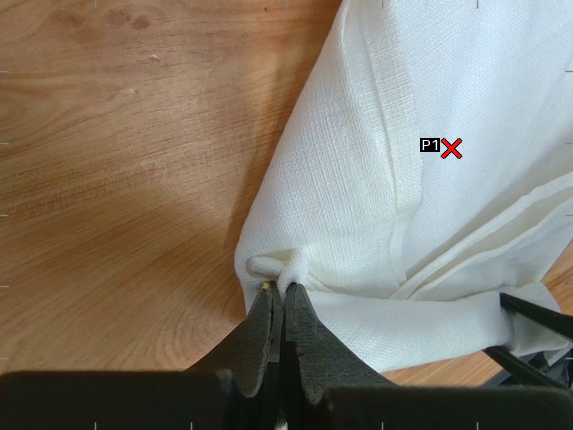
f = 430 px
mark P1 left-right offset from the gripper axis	Right: 7 centimetres
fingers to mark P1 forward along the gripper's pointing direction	7 centimetres
